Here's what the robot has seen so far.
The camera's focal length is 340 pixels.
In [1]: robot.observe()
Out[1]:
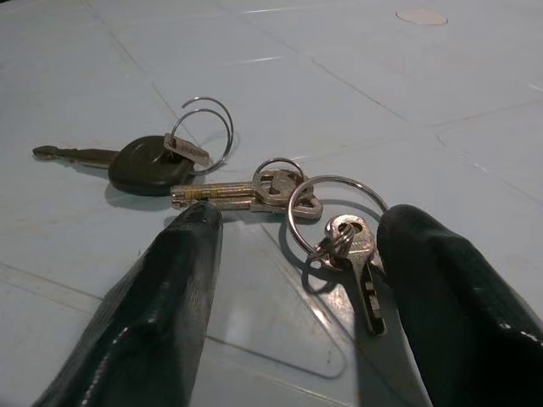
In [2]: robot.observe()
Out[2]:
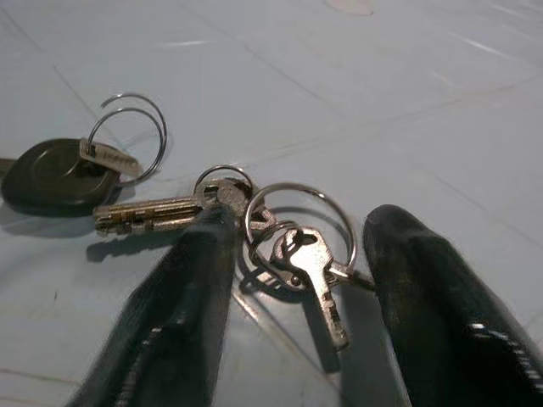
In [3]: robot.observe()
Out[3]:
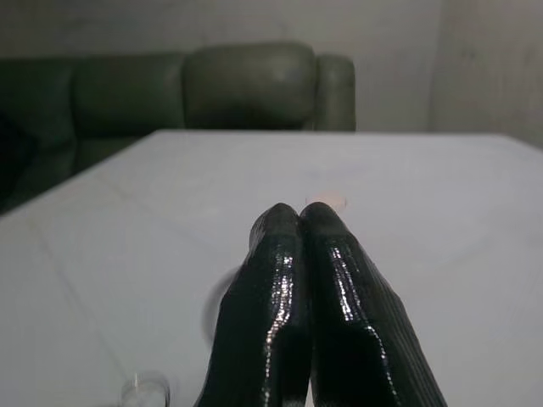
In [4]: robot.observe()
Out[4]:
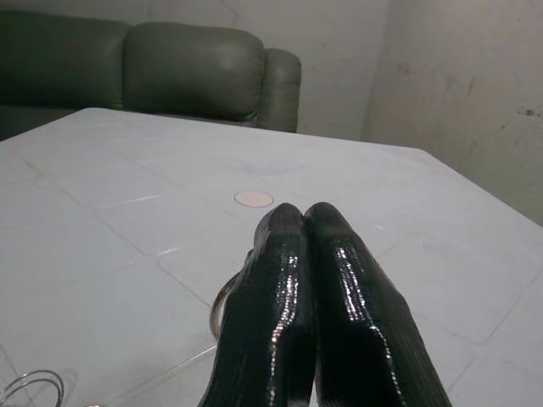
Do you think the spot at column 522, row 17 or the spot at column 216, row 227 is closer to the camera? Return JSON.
{"result": "spot at column 216, row 227"}
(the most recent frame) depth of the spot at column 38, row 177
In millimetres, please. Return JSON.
{"result_mm": 402}
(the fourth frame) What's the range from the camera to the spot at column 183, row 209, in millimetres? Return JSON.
{"result_mm": 374}
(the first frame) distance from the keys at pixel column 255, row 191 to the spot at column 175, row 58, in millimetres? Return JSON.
{"result_mm": 142}
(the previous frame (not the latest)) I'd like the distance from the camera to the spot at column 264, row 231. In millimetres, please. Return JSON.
{"result_mm": 77}
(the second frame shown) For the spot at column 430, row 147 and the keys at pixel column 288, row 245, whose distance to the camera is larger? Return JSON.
{"result": "spot at column 430, row 147"}
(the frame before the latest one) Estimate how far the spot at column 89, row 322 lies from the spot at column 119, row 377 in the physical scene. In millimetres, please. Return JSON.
{"result_mm": 59}
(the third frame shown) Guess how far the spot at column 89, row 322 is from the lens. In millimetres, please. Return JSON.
{"result_mm": 232}
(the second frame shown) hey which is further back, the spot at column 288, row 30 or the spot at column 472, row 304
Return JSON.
{"result": "spot at column 288, row 30"}
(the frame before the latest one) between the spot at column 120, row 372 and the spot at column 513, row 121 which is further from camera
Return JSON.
{"result": "spot at column 513, row 121"}
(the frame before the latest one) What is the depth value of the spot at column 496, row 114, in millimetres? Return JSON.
{"result_mm": 1041}
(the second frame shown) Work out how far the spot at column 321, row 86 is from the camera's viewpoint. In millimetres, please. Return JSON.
{"result_mm": 190}
